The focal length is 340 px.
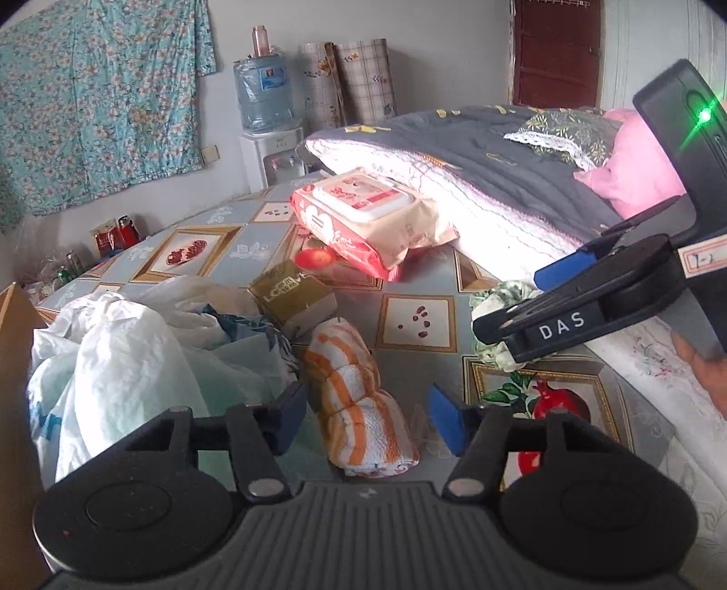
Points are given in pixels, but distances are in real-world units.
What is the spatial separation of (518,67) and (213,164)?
7.829 ft

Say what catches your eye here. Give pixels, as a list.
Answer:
- orange-and-white striped towel [359, 404]

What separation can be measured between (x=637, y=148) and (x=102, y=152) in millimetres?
1917

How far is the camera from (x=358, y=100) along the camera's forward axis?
1577 millimetres

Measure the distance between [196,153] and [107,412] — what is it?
172.7 centimetres

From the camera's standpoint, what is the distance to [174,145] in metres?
1.335

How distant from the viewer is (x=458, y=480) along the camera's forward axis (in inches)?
2.47

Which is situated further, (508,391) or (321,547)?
(508,391)

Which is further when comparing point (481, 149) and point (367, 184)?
point (481, 149)

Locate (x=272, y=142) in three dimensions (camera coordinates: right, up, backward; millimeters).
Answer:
(-451, 799, -1424)

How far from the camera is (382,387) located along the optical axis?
254 mm

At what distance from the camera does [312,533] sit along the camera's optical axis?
0.048 meters

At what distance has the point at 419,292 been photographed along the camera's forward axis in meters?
0.329

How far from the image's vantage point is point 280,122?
4.601 ft

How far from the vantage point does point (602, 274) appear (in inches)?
5.34

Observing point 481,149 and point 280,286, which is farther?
point 481,149

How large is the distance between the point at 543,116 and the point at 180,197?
5.532ft

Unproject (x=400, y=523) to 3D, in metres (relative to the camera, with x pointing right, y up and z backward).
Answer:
(0.006, -0.037, -0.051)
